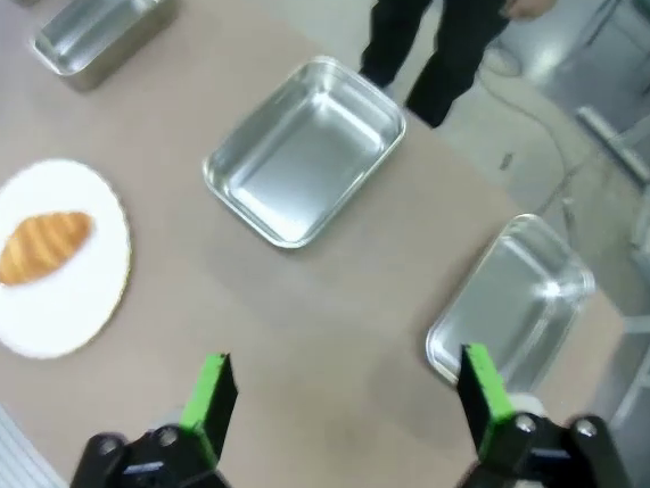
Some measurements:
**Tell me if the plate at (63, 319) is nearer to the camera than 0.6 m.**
Yes

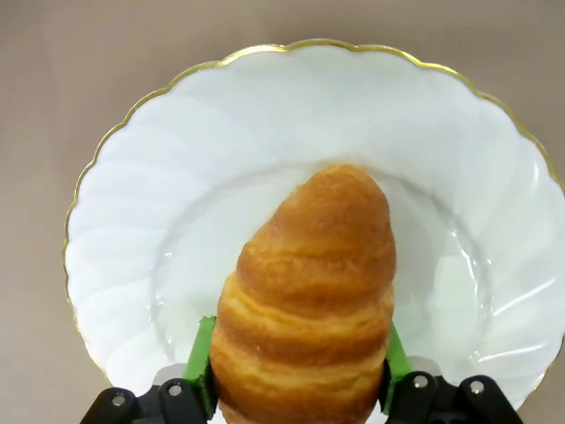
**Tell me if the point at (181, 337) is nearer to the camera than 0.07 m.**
No

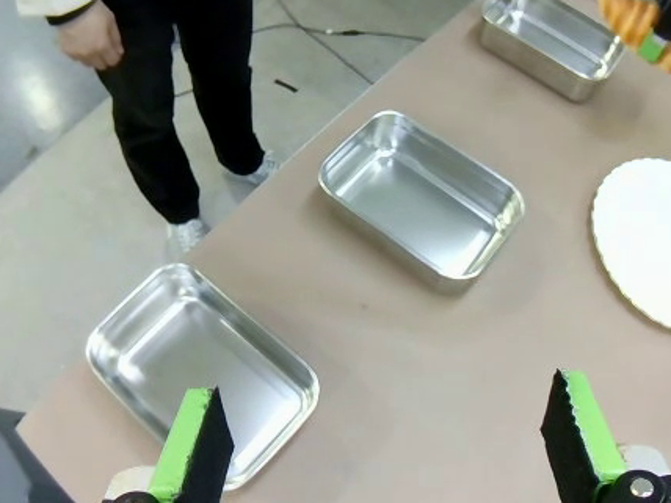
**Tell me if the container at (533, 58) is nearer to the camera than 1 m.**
Yes

